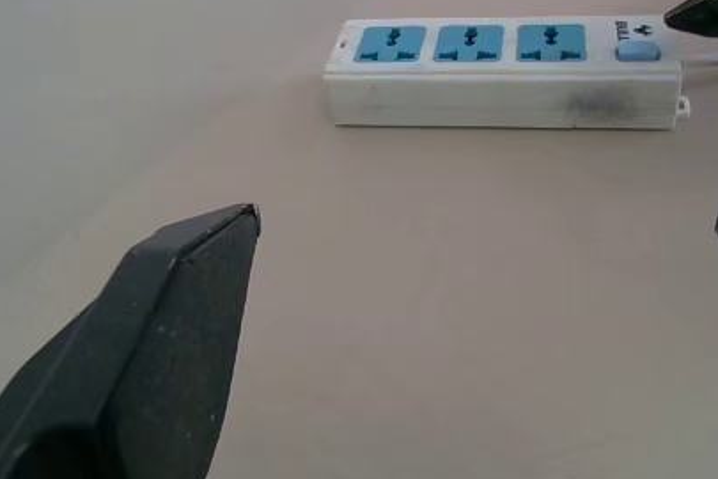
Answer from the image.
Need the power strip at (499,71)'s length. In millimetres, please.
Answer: approx. 172 mm
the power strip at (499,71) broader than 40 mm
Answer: yes
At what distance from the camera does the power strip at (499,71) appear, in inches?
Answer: approx. 13.2 in
